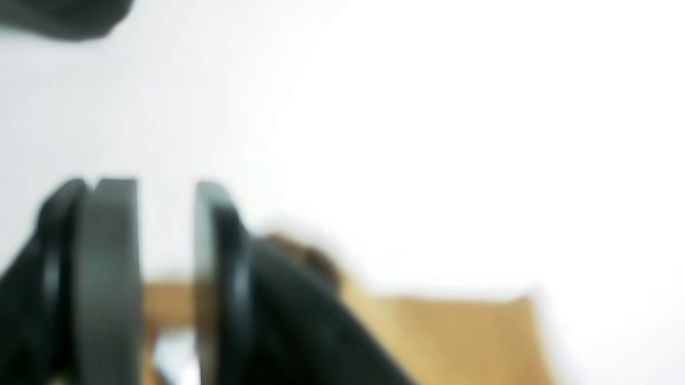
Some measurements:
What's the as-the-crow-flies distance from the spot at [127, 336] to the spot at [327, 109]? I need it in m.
0.135 meters
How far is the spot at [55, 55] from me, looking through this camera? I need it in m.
0.199 meters
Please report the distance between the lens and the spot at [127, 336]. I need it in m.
0.087 meters
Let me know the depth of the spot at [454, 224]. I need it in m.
0.216 meters
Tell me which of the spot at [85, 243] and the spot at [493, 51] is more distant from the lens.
The spot at [493, 51]
